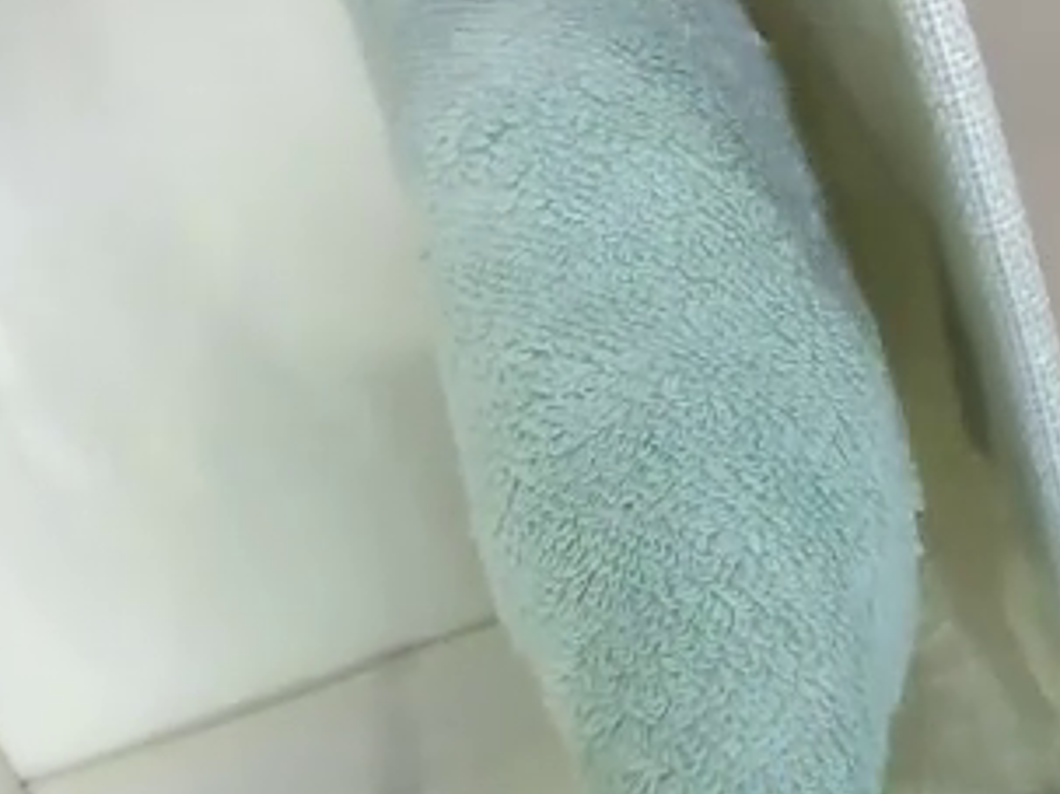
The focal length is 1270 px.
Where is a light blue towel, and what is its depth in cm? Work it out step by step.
Position in the image: (666, 372)
Edge pixels: (476, 531), (896, 411)
Apparent span = √((896 − 476)² + (531 − 411)²) = 437 px
Actual span ≈ 4.6 cm
Distance = focal length × actual span / apparent span = 1270 × 4.6 / 437 = 13.4 cm
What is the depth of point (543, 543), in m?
0.12
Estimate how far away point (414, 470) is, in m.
0.29
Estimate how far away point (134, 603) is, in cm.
29.1
